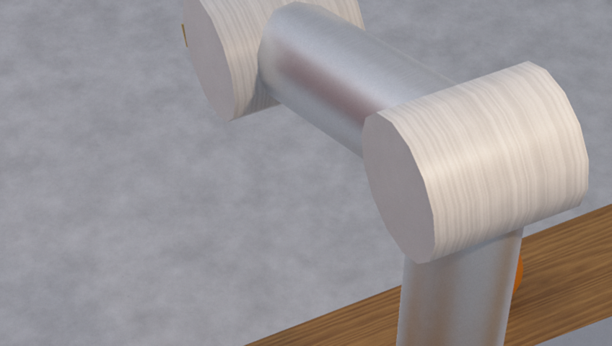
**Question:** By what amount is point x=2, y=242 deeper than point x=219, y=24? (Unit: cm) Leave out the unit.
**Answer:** 145

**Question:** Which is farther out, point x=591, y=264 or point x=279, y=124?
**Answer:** point x=279, y=124

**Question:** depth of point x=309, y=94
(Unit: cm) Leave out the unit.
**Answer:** 123

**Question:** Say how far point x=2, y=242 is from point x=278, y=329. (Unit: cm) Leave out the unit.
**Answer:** 49

